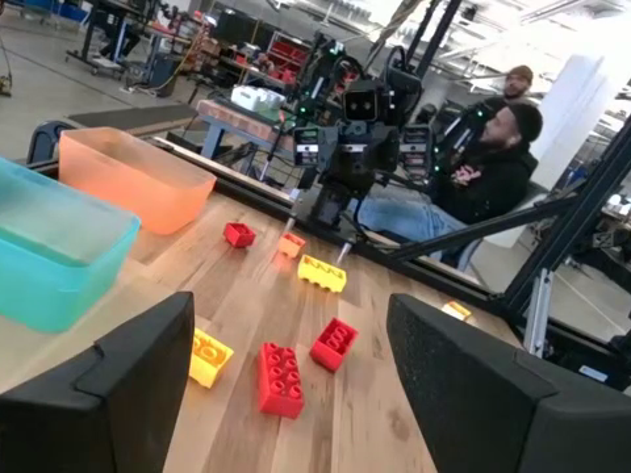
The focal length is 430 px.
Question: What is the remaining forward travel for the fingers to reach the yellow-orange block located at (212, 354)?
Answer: 19.4 centimeters

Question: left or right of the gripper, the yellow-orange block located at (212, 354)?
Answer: left

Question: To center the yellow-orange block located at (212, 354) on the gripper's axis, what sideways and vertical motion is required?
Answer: 4.9 centimeters to the left / 14.7 centimeters down

